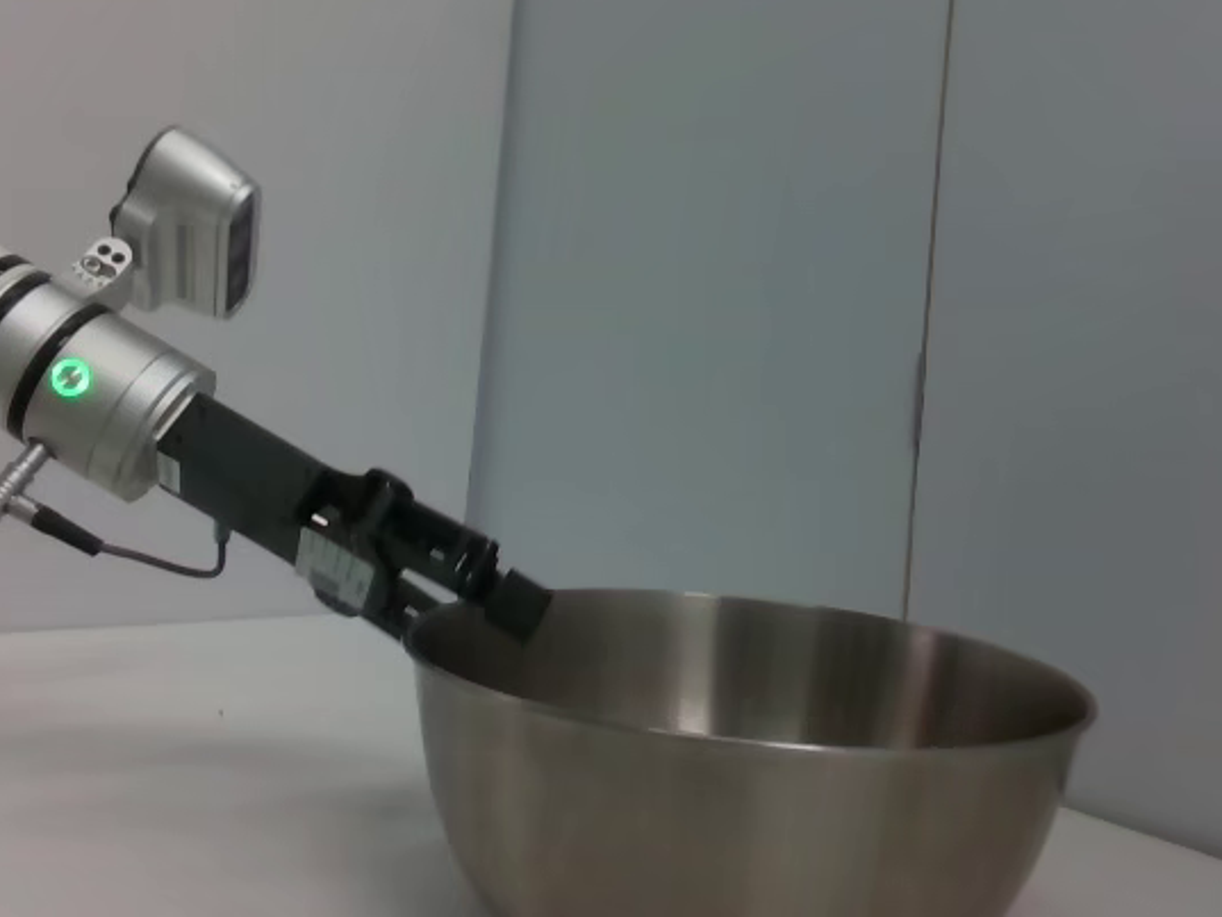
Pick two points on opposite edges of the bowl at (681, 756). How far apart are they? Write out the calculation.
Physical size ≈ 18.3 cm
Edges: (426, 754), (1072, 754)
Size in the image = 1072 - 426 = 646 px
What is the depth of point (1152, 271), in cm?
59.6
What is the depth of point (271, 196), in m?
0.865
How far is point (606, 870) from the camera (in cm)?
35.8
